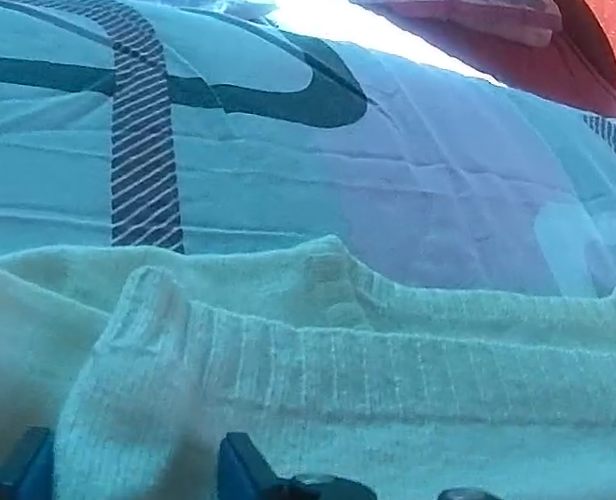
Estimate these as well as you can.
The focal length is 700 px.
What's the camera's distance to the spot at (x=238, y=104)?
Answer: 31.4 cm
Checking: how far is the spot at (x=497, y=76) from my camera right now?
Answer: 120.9 cm
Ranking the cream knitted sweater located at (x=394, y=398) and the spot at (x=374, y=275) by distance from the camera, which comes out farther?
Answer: the spot at (x=374, y=275)
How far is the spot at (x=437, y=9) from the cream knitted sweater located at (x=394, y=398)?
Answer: 119.9 cm
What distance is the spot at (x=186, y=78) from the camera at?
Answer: 31.6 cm
